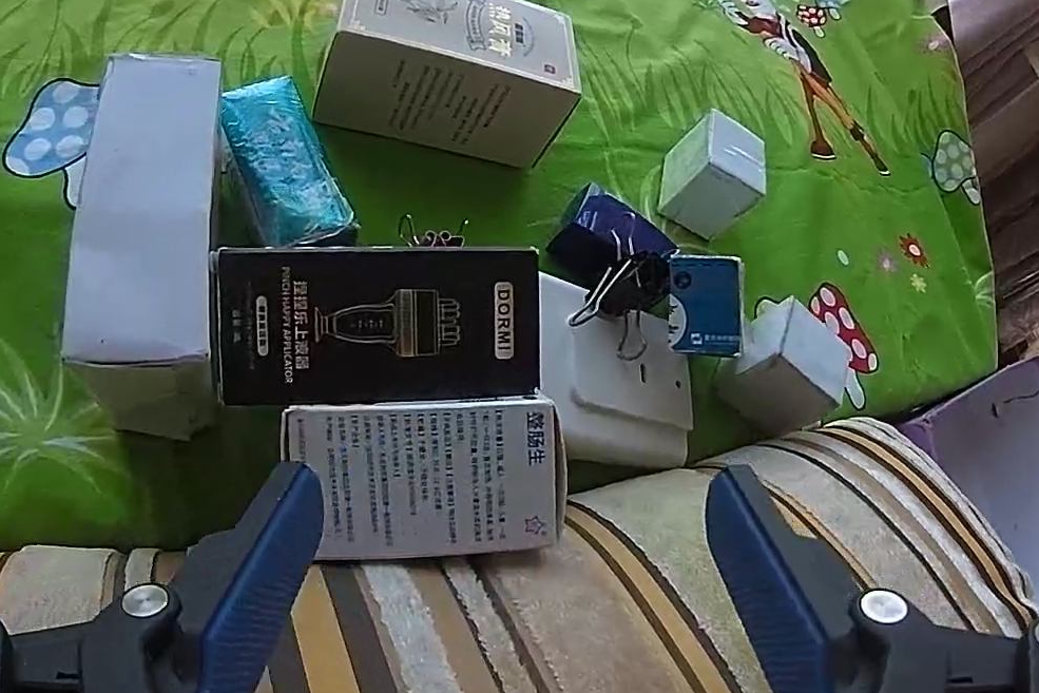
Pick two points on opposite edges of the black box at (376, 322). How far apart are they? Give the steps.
Physical size: about 3.8 cm
Edge pixels: (374, 248), (379, 402)
Size in pixels = sqrt((379 - 374)^2 + (402 - 248)^2) = 154 px
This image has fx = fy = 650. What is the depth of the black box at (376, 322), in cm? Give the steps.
Distance from the camera = focal length * physical size / size in pixels = 650 * 3.8 / 154 = 16.0 cm
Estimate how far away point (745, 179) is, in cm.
27.3
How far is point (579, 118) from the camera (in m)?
0.309
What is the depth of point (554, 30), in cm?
25.1
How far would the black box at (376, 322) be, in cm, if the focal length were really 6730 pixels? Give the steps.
Distance from the camera = focal length * physical size / size in pixels = 6730 * 3.8 / 154 = 166.1 cm
